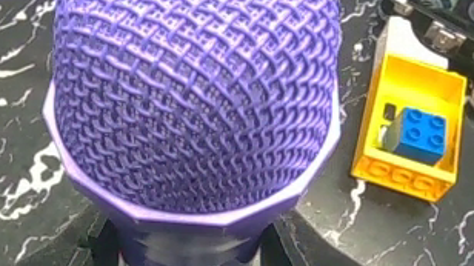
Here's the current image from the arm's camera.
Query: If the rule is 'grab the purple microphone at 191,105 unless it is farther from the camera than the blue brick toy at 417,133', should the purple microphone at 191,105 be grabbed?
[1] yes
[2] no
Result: 1
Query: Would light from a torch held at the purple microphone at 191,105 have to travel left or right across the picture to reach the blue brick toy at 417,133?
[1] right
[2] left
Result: 1
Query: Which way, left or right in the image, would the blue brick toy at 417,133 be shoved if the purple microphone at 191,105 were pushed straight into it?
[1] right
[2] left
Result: 1
